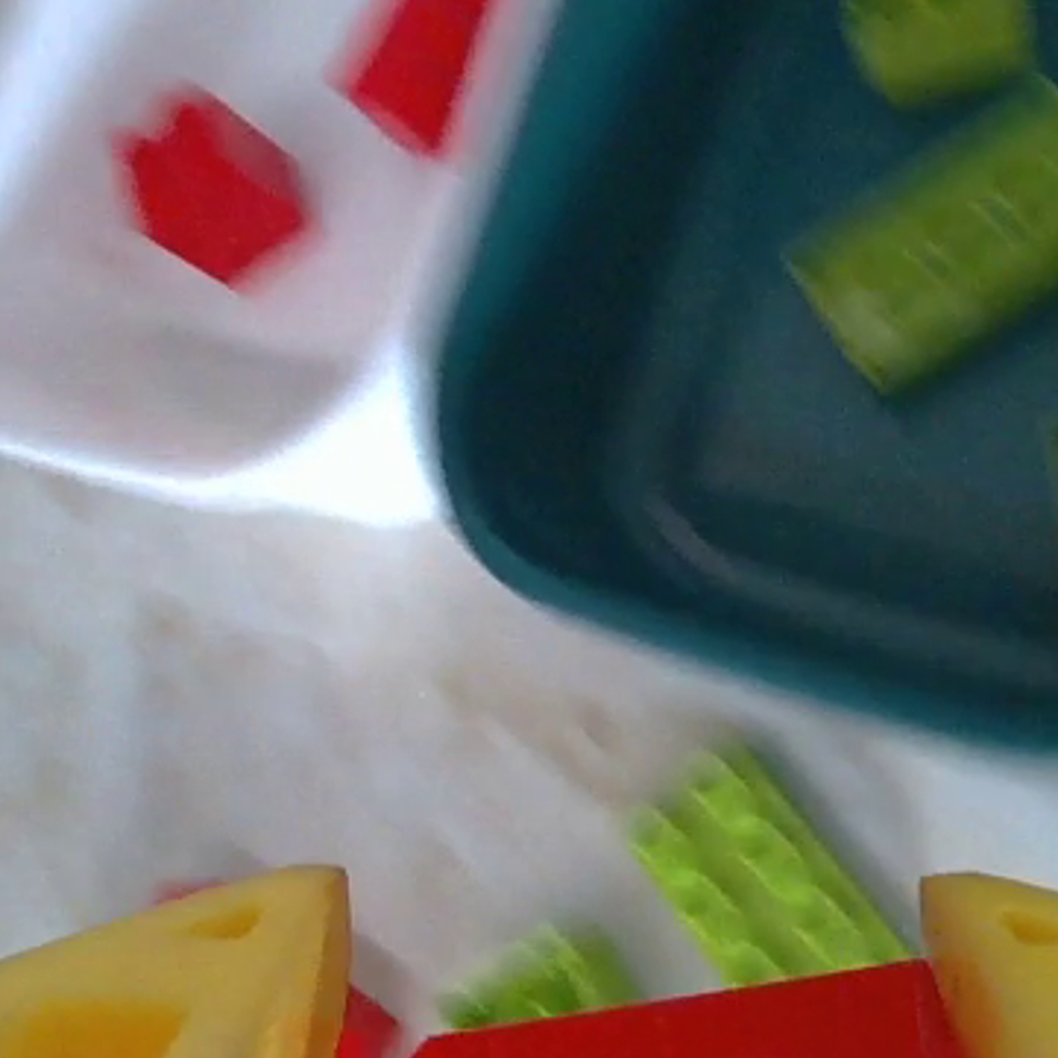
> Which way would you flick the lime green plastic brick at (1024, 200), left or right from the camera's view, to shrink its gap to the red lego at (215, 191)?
Left
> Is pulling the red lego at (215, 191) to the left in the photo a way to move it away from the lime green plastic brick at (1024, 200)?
Yes
